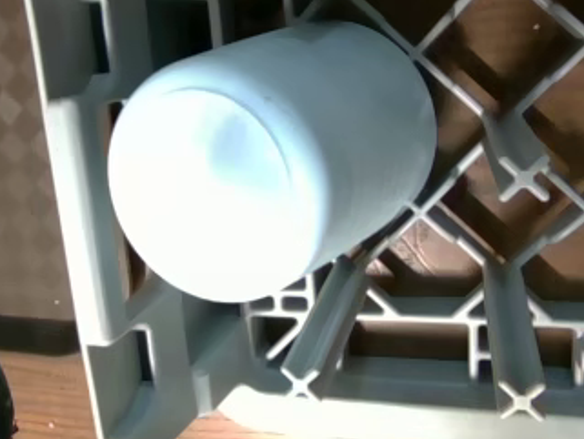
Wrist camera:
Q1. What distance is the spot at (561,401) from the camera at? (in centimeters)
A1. 20.8 cm

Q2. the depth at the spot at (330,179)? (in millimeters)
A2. 125 mm

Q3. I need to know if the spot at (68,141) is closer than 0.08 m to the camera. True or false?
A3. false

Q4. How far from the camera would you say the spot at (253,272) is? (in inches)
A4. 5.2 in

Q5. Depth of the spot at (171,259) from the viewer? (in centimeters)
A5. 14.1 cm

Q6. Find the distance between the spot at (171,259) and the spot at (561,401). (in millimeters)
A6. 149 mm

